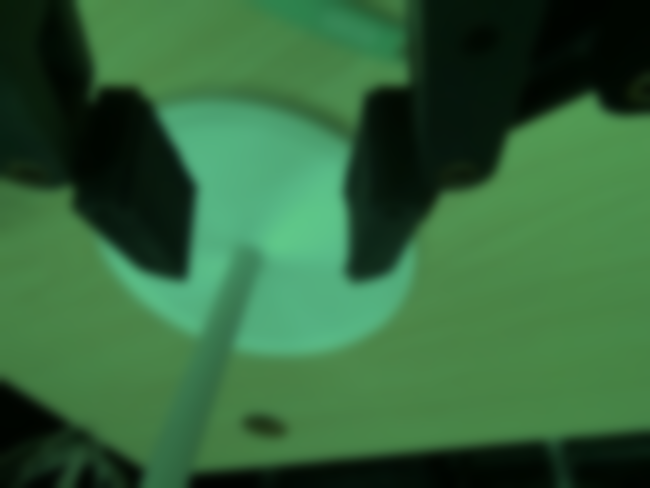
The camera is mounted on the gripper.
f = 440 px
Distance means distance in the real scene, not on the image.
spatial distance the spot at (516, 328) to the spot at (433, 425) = 152 mm
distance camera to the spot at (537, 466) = 1715 mm
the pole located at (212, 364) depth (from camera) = 218 mm
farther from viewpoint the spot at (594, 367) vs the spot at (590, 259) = The spot at (594, 367)
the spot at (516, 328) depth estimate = 315 mm
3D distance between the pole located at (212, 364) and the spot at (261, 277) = 87 mm
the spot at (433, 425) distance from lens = 415 mm
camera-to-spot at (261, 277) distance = 295 mm
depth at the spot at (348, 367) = 370 mm
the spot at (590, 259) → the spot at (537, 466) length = 1791 mm
